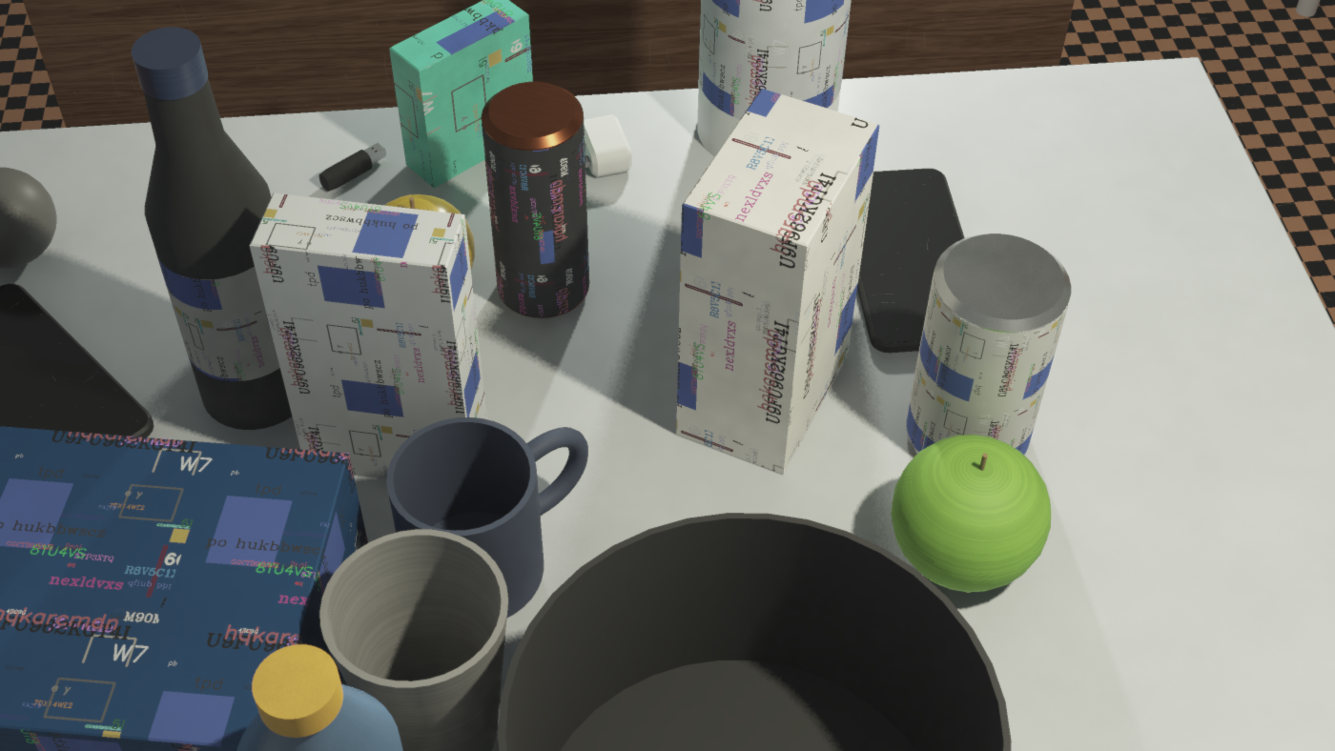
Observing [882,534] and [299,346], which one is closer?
[299,346]

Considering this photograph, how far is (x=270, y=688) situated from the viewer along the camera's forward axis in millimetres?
585

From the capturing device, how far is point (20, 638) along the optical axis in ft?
2.284

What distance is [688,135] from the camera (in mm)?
1051

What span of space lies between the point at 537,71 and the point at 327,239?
647mm

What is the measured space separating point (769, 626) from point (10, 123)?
1.812 metres

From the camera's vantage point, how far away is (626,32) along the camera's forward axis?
1350 mm

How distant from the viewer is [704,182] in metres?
0.774

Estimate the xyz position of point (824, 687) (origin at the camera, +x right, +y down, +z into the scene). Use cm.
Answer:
(7.4, 14.8, 78.8)

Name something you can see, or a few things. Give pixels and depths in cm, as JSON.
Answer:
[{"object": "bottle", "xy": [208, 234], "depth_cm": 78.5}, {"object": "can", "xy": [537, 197], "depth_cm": 87.2}]

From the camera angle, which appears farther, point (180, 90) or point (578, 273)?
point (578, 273)

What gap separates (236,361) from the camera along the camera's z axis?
0.850 meters

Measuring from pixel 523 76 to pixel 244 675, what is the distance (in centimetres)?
45.6

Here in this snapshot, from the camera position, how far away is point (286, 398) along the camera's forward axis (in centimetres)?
88.6

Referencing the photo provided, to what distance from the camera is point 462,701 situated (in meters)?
0.695

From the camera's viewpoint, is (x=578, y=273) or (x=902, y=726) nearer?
(x=902, y=726)

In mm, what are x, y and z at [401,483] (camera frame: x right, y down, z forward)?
(-127, 52, 796)

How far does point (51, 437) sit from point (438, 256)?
19.9 cm
